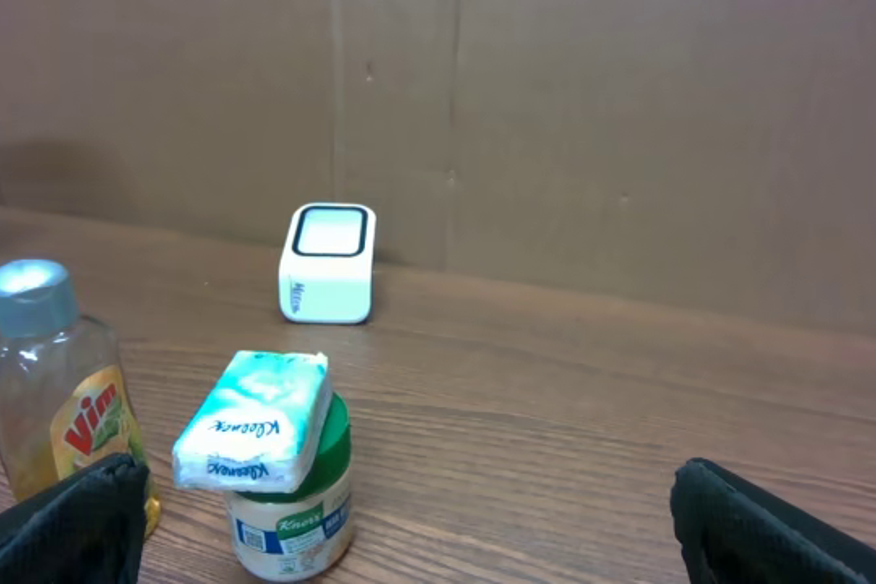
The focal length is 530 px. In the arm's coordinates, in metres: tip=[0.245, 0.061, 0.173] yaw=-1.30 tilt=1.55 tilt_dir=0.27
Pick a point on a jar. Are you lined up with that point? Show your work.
Jar: at (289, 518)
Spot straight below the gripper: below the image
Gap right in the image ≈ -0.058 m
Gap up in the image ≈ 0.105 m
Image right, in the arm's axes = (cos(yaw), sin(yaw)) = (cos(-1.30), sin(-1.30)) = (0.267, -0.964)
Image up, in the arm's axes = (-sin(yaw), cos(yaw)) = (0.964, 0.267)
Move = gap right × image right + gap up × image up = -0.058 × (0.267, -0.964) + 0.105 × (0.964, 0.267) = (0.086, 0.084) m
Target = tip + move = (0.245, 0.061) + (0.086, 0.084) = (0.331, 0.145) m
Distance to move = √(0.086² + 0.084²) = 0.120 m
Lined up (within 0.02 m)? 0.120 ≥ 0.02, so no
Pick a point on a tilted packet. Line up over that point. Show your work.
Tilted packet: at (253, 424)
Spot straight below the gripper: below the image
Gap right in the image ≈ -0.067 m
Gap up in the image ≈ 0.102 m
Image right, in the arm's axes = (cos(yaw), sin(yaw)) = (cos(-1.30), sin(-1.30)) = (0.267, -0.964)
Image up, in the arm's axes = (-sin(yaw), cos(yaw)) = (0.964, 0.267)
Move = gap right × image right + gap up × image up = -0.067 × (0.267, -0.964) + 0.102 × (0.964, 0.267) = (0.080, 0.092) m
Target = tip + move = (0.245, 0.061) + (0.080, 0.092) = (0.325, 0.153) m
Distance to move = √(0.080² + 0.092²) = 0.122 m
Lined up before the move (within 0.02 m)? 0.122 ≥ 0.02, so no
